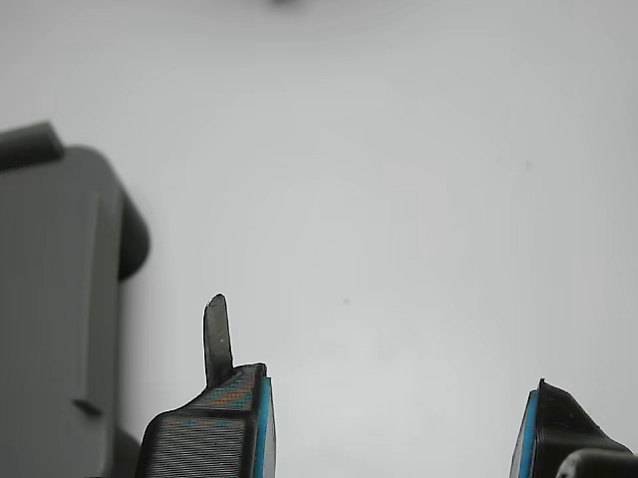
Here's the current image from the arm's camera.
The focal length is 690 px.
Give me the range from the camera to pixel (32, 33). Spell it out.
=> forty-three centimetres
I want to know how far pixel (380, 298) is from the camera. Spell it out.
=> thirty-two centimetres
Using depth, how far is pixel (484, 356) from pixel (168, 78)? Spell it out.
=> twenty-four centimetres
